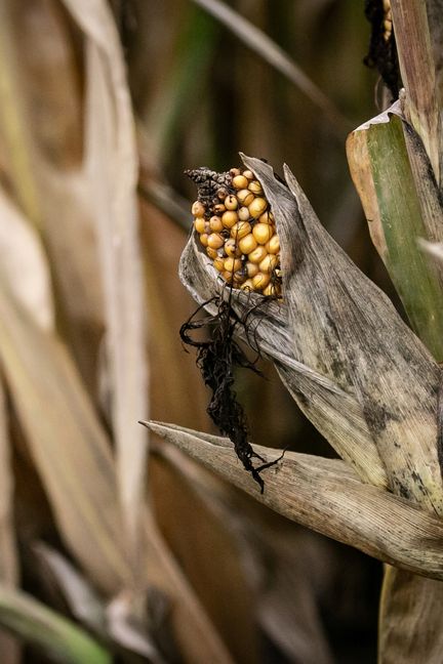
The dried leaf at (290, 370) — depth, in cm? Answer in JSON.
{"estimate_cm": 58.5}

